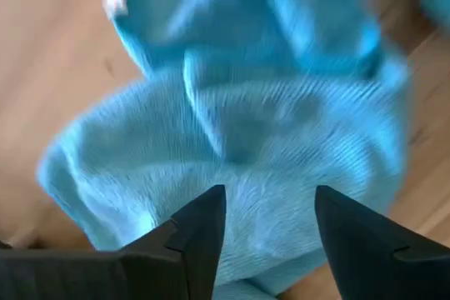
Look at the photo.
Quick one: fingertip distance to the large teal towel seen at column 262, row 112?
I estimate 0.042 m.
